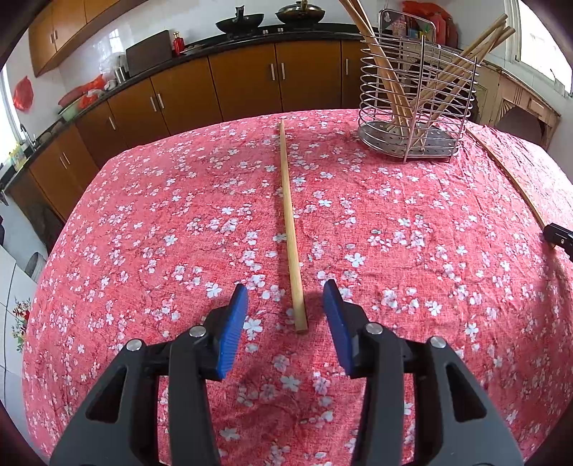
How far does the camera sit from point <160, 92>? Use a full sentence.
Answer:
The distance between the camera and point <160, 92> comes out to 0.972 m.
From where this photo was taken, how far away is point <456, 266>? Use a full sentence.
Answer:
The range from the camera to point <456, 266> is 0.124 m.
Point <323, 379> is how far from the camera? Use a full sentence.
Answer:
The distance from the camera to point <323, 379> is 0.095 m.
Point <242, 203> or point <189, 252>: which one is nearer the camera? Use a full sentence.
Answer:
Depth-wise, of point <242, 203> and point <189, 252>, the nearer is point <189, 252>.
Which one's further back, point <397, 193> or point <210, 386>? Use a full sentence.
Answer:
As for point <397, 193> and point <210, 386>, the farther away is point <397, 193>.
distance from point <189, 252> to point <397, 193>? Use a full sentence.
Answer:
Taking depth into account, point <189, 252> and point <397, 193> are 0.177 m apart.
